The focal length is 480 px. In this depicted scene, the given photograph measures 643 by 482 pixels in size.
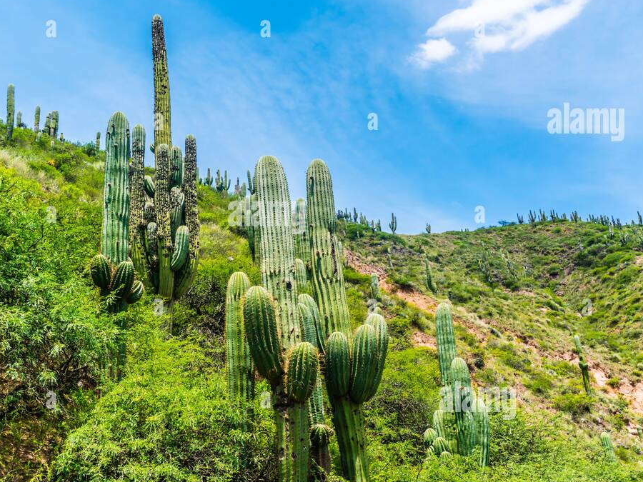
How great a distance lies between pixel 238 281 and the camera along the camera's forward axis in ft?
31.3

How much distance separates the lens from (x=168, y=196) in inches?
494

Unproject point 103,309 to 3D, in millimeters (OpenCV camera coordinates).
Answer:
(-4412, 1386, 9322)

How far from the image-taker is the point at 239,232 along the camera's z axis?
25.1 meters

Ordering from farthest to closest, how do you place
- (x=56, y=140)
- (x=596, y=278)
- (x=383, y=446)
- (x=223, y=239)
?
(x=596, y=278)
(x=56, y=140)
(x=223, y=239)
(x=383, y=446)

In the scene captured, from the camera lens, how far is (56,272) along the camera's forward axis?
29.8 ft

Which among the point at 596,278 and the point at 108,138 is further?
the point at 596,278

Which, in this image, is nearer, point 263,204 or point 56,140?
point 263,204

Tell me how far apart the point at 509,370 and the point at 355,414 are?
23381mm

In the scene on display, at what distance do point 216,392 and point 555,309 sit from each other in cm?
3693

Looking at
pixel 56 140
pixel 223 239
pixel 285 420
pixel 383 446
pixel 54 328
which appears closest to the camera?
pixel 285 420

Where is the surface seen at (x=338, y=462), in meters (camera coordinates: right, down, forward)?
(0.30, 4.25, 9.32)

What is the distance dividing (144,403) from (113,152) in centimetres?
623

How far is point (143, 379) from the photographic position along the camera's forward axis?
7964 mm

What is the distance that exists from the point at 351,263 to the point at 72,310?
1202 inches

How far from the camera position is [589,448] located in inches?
643

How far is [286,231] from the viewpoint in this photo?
7.57 metres

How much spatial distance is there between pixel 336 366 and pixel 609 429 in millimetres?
23614

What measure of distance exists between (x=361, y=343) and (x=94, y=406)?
179 inches

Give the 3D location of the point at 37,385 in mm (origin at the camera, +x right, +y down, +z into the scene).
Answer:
(-5027, 2559, 8021)

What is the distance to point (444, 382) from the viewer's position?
12.0 m

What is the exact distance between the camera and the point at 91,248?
12.7 metres

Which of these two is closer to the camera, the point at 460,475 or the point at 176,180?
the point at 460,475
